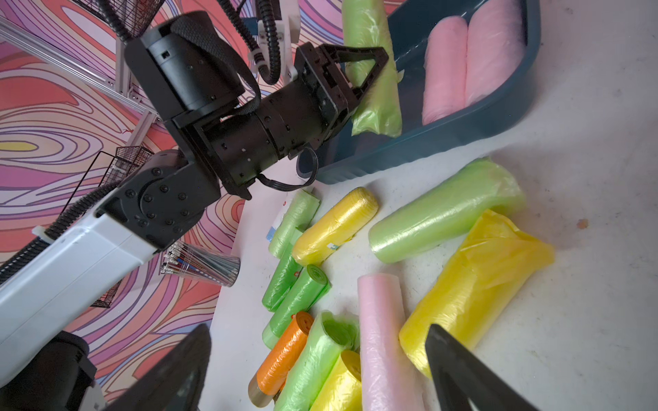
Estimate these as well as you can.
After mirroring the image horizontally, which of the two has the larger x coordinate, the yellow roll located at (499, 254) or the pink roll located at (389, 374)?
the pink roll
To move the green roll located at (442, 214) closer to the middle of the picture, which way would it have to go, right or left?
left
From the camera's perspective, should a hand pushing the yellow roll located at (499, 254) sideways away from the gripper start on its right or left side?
left
